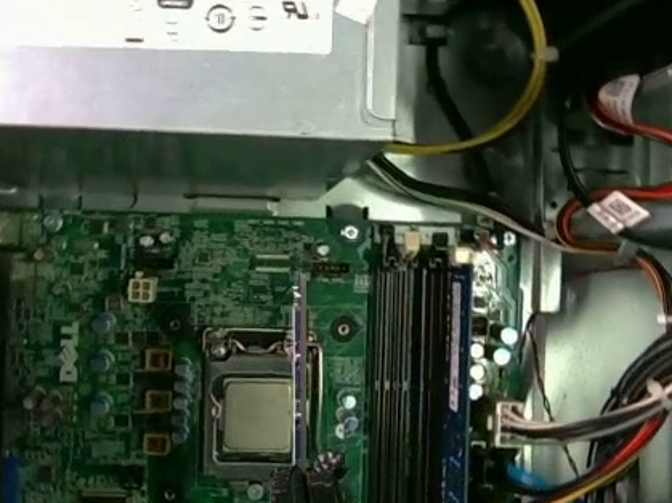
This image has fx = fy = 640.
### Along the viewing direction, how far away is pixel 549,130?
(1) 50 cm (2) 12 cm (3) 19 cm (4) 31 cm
4

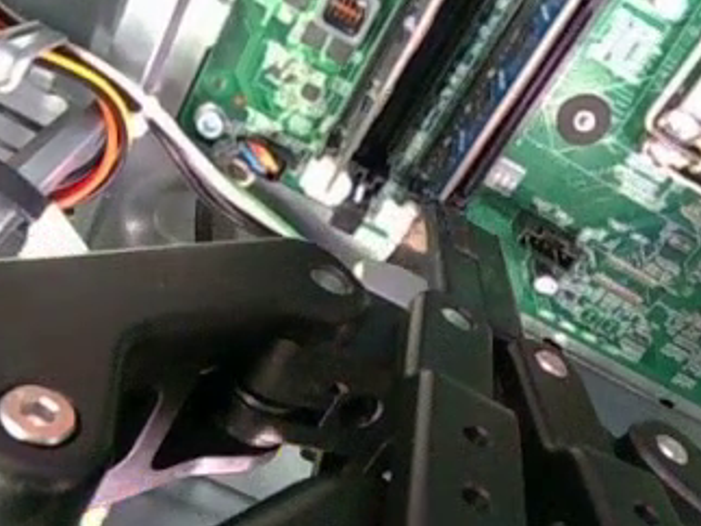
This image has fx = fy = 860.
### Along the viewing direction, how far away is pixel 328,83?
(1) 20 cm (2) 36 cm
1

